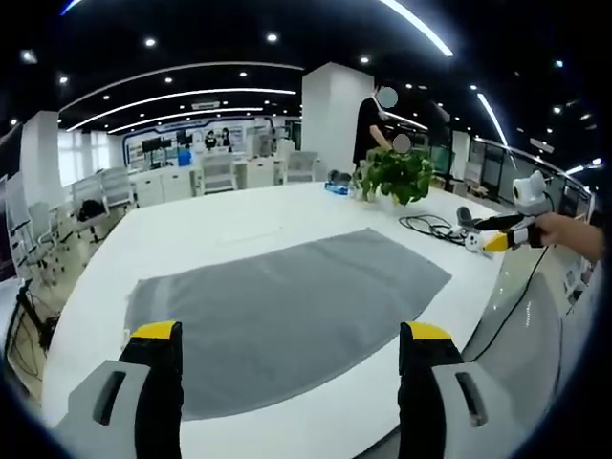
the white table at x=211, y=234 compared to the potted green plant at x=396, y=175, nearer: the white table
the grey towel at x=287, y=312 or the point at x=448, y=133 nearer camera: the grey towel at x=287, y=312
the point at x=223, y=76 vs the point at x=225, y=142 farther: the point at x=225, y=142
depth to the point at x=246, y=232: 0.620 m
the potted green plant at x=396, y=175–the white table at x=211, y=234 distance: 0.734 m
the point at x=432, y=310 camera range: 0.321 m
